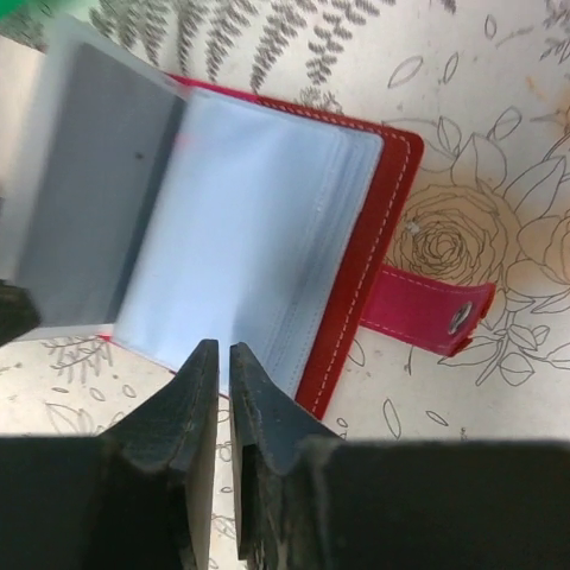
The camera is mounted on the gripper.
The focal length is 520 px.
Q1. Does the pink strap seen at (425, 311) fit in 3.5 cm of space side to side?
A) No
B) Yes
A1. B) Yes

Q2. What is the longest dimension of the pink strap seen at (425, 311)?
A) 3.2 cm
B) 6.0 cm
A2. A) 3.2 cm

